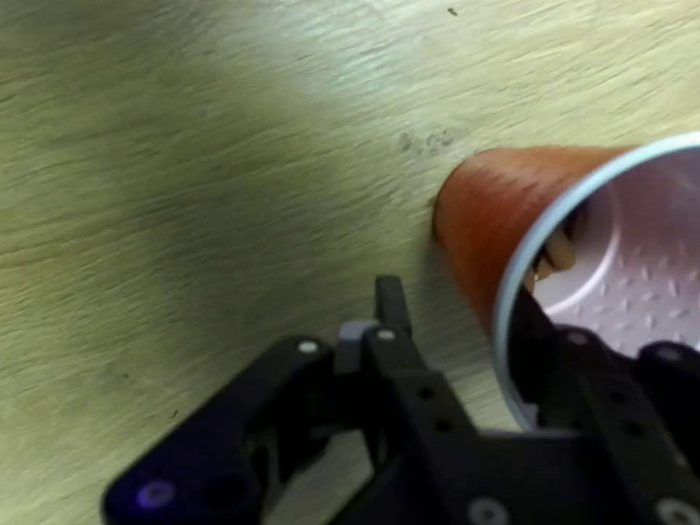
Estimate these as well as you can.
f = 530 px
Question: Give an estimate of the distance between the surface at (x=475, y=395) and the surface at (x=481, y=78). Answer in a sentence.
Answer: The direct distance between the surface at (x=475, y=395) and the surface at (x=481, y=78) works out to 0.160 m.

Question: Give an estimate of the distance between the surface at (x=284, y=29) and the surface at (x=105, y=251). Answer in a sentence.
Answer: The direct distance between the surface at (x=284, y=29) and the surface at (x=105, y=251) works out to 0.124 m.

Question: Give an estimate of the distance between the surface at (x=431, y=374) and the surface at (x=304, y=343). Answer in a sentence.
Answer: The direct distance between the surface at (x=431, y=374) and the surface at (x=304, y=343) works out to 0.030 m.

